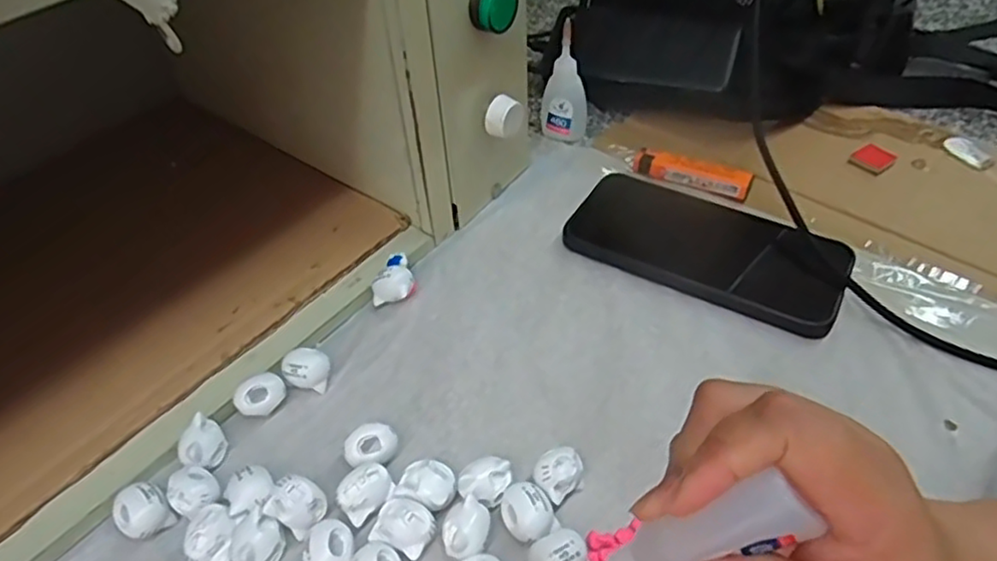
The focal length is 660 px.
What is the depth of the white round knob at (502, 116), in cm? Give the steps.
Endpoints: (504, 93), (504, 138)
Physical size: about 2.8 cm
Size in pixels = 138 - 93 = 45 px
Depth = focal length * physical size / size in pixels = 660 * 2.8 / 45 = 41.1 cm
